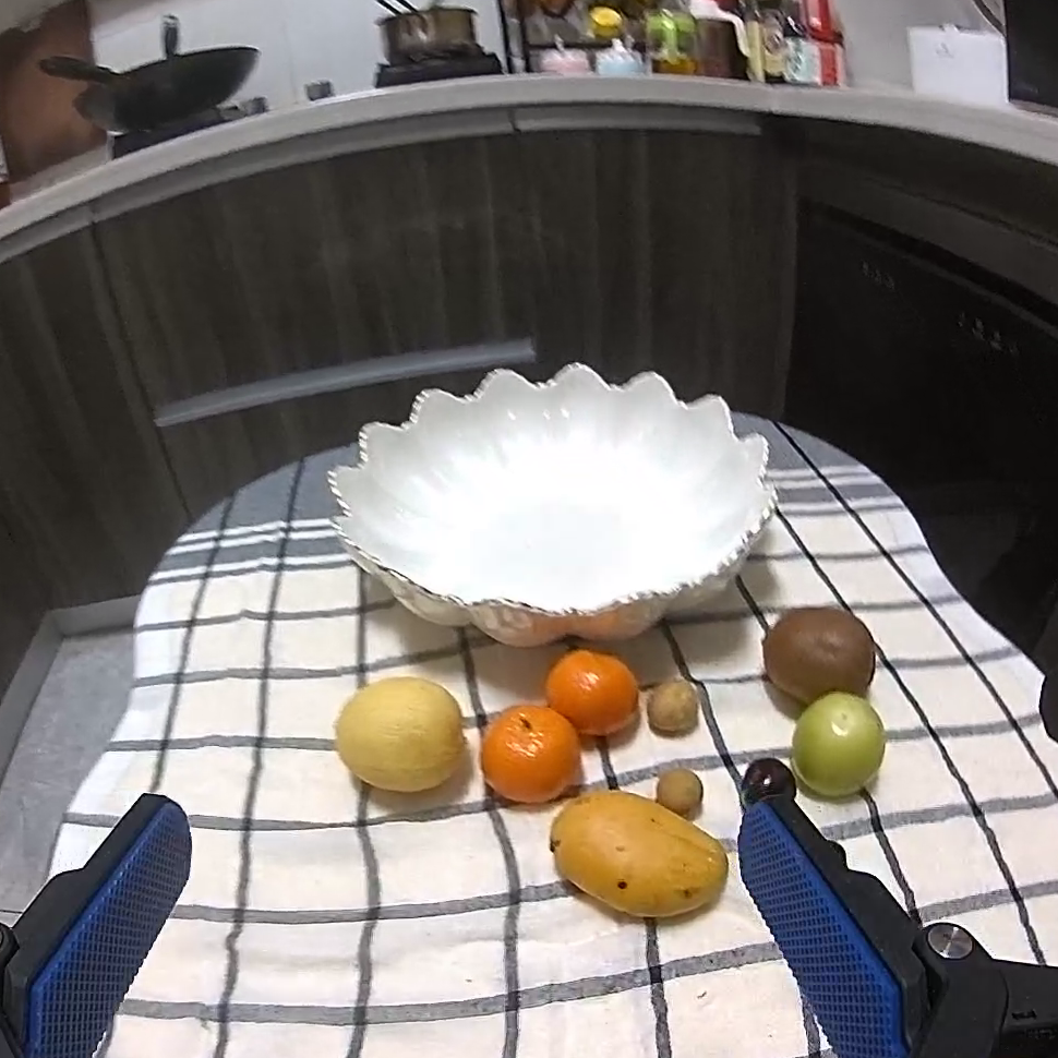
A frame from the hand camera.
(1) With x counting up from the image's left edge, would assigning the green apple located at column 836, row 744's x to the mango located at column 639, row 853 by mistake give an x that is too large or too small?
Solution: Too large.
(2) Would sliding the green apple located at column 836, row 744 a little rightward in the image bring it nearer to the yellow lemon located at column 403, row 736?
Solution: No.
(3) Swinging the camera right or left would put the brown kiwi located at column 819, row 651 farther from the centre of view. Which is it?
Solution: Left.
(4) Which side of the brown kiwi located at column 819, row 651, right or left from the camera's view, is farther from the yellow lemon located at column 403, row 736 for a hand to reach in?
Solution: Right.
